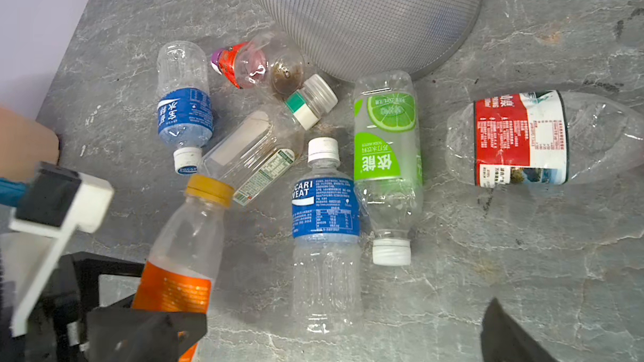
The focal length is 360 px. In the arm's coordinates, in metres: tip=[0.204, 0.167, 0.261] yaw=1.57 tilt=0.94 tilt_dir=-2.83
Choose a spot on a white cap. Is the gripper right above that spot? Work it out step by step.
White cap: pixel (393, 253)
Where the gripper would land: (440, 305)
Gap right in the picture ~ -0.028 m
Gap up in the picture ~ 0.038 m
Picture right, in the arm's axes = (cos(yaw), sin(yaw)) = (cos(1.57), sin(1.57)) = (0.001, 1.000)
Picture up, in the arm's axes = (-sin(yaw), cos(yaw)) = (-1.000, 0.001)
Move = gap right * picture right + gap up * picture up = -0.028 * (0.001, 1.000) + 0.038 * (-1.000, 0.001) = (-0.038, -0.028) m
New position = tip + move = (0.204, 0.167) + (-0.038, -0.028) = (0.166, 0.139) m
Distance to move = sqrt((-0.038)**2 + (-0.028)**2) = 0.047 m
Lined up (within 0.02 m)? 0.047 >= 0.02, so no
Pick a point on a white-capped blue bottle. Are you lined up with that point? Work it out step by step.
White-capped blue bottle: pixel (183, 107)
Where the gripper would land: (440, 305)
Gap right in the picture ~ -0.265 m
Gap up in the picture ~ 0.204 m
Picture right, in the arm's axes = (cos(yaw), sin(yaw)) = (cos(1.57), sin(1.57)) = (0.001, 1.000)
Picture up, in the arm's axes = (-sin(yaw), cos(yaw)) = (-1.000, 0.001)
Move = gap right * picture right + gap up * picture up = -0.265 * (0.001, 1.000) + 0.204 * (-1.000, 0.001) = (-0.204, -0.265) m
New position = tip + move = (0.204, 0.167) + (-0.204, -0.265) = (0.000, -0.098) m
Distance to move = sqrt((-0.204)**2 + (-0.265)**2) = 0.334 m
Lined up (within 0.02 m)? 0.334 >= 0.02, so no
